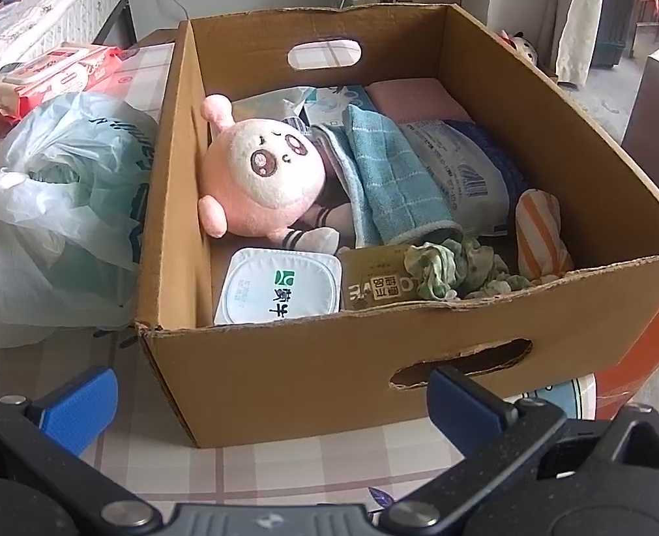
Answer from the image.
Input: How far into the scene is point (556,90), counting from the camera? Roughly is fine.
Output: ~327 mm
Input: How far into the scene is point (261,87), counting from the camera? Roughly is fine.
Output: ~502 mm
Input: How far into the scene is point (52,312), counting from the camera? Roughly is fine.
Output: ~264 mm
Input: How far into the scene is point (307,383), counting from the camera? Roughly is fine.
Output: ~225 mm
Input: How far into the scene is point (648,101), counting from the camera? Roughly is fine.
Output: ~1006 mm
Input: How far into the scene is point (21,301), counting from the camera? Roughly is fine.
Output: ~258 mm
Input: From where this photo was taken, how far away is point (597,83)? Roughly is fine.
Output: ~1673 mm
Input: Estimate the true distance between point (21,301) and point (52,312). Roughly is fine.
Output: ~22 mm
